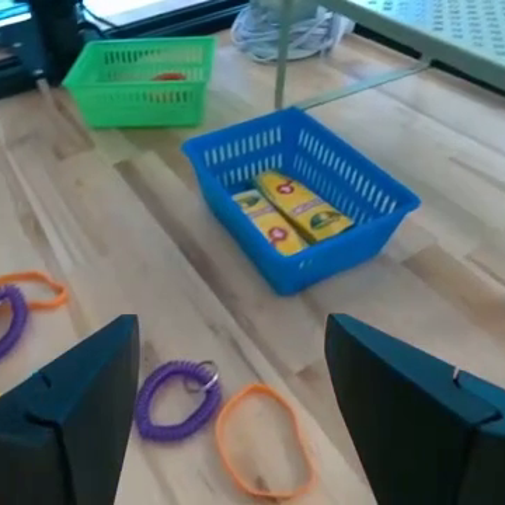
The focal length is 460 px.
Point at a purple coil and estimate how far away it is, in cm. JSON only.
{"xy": [191, 371], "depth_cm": 28.3}
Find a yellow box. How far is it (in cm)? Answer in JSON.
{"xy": [319, 222], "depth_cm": 35.1}
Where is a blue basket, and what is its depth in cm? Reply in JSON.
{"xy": [284, 142], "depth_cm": 40.8}
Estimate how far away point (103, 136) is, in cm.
49.4
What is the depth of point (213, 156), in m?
0.385
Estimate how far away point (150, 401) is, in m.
0.277
